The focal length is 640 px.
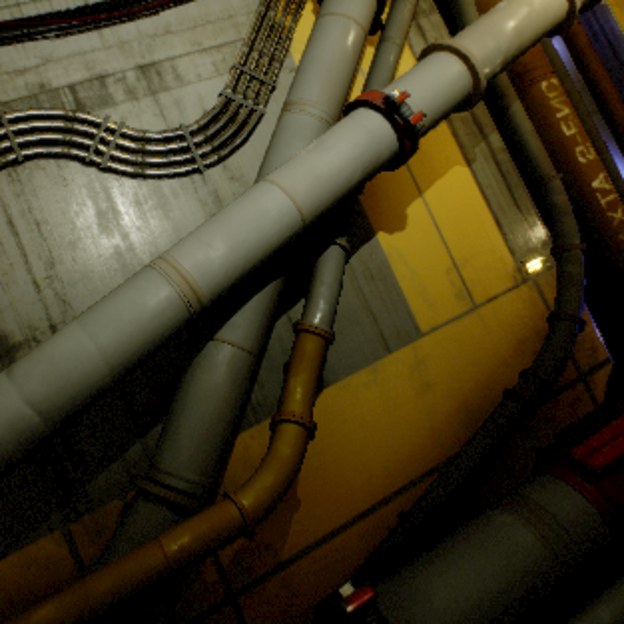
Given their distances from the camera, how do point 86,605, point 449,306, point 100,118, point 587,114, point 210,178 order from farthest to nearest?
1. point 587,114
2. point 449,306
3. point 210,178
4. point 100,118
5. point 86,605

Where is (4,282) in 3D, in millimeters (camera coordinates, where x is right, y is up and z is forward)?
(-2362, 238, 4672)

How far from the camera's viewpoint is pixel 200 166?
5.29 metres

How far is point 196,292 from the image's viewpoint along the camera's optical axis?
13.2ft

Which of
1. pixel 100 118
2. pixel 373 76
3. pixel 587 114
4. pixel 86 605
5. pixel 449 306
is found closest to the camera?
pixel 86 605

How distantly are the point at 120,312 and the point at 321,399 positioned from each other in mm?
2267

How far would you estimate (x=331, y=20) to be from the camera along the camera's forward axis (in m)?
5.30

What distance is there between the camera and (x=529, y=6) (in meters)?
5.47

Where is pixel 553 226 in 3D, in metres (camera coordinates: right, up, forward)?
(2.38, 0.91, 6.64)

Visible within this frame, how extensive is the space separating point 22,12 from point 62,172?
4.79ft

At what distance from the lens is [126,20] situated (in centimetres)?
523

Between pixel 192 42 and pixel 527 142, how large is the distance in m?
3.49

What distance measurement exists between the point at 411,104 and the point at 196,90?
194 centimetres

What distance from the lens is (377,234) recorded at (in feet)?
19.7

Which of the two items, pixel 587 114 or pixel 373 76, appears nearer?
pixel 373 76

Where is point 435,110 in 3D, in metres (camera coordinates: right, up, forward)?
(0.95, 1.61, 4.99)

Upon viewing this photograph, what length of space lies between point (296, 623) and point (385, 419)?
1.73 meters

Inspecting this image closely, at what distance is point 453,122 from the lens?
6530 mm

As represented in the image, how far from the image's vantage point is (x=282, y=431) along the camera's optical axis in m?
4.51

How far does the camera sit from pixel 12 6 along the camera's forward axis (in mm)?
4900

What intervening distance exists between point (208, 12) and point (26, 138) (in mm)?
2109

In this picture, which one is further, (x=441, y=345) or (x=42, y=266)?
(x=441, y=345)

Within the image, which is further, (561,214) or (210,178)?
(561,214)
